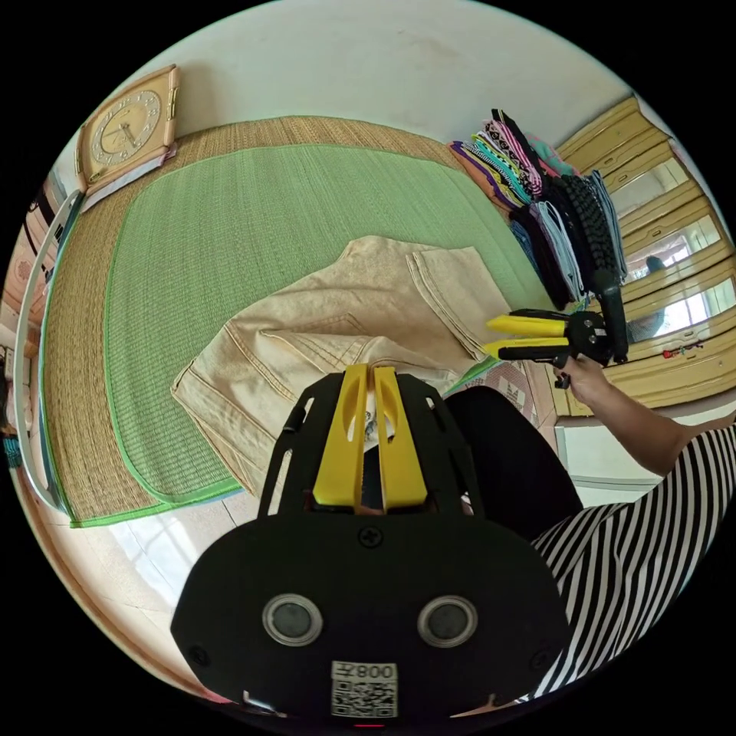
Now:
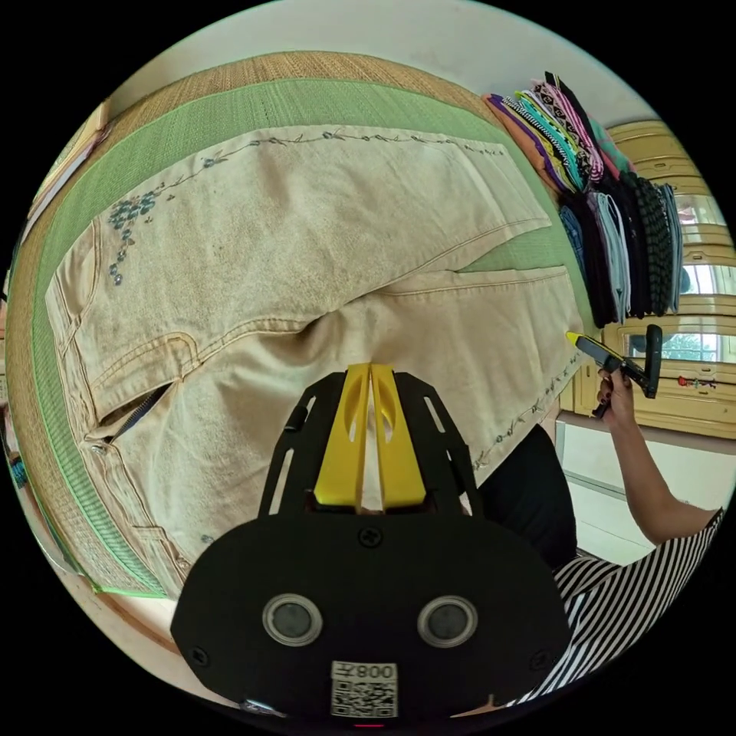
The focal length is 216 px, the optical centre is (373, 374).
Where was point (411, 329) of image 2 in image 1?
[388, 276]
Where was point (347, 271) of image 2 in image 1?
[354, 249]
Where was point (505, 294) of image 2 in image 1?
[451, 269]
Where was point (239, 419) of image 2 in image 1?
[297, 301]
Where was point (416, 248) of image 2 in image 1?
[390, 242]
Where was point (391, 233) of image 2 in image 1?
[376, 236]
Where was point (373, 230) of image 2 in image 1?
[367, 234]
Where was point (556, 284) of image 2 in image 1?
[501, 270]
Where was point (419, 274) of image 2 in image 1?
[392, 254]
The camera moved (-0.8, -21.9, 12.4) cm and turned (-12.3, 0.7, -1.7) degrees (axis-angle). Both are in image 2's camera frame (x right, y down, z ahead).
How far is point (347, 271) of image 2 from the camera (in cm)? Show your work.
Match in image 1: (354, 249)
Lens distortion: too large to triangulate
Estimated depth ~ 19.1 cm
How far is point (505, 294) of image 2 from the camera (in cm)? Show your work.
Match in image 1: (451, 269)
Lens distortion: too large to triangulate
Estimated depth ~ 27.4 cm
